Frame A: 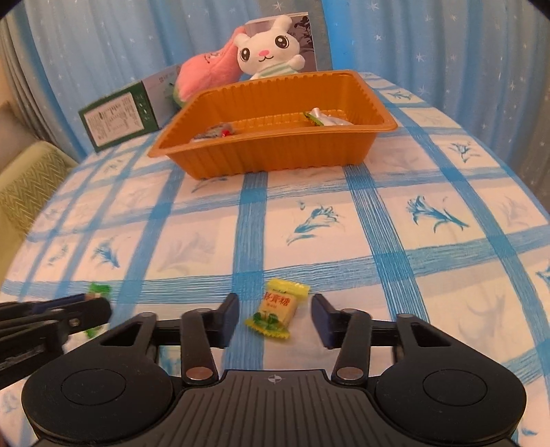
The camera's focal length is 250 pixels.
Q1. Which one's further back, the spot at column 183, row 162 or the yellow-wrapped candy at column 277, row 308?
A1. the spot at column 183, row 162

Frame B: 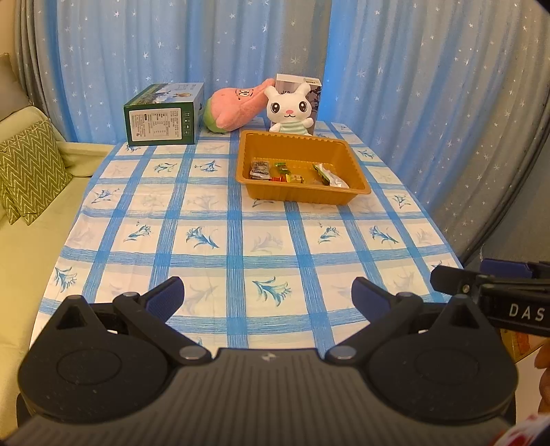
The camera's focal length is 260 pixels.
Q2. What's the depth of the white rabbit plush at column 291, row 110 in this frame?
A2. 63.7 cm

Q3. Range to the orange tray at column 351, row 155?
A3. 58.7 cm

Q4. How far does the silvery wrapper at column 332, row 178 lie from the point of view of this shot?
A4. 56.2 cm

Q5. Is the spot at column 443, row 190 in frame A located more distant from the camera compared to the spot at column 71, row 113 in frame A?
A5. no

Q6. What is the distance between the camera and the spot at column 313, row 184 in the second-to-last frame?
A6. 26.9 cm

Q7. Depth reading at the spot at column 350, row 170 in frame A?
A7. 27.5 cm

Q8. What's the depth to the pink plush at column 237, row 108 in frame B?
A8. 69.0 cm

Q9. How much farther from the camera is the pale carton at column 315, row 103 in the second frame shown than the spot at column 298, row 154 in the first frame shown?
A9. 43.0 cm

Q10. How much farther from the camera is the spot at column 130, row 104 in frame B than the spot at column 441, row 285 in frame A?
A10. 40.9 cm

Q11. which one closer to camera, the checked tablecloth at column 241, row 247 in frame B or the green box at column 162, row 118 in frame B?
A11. the checked tablecloth

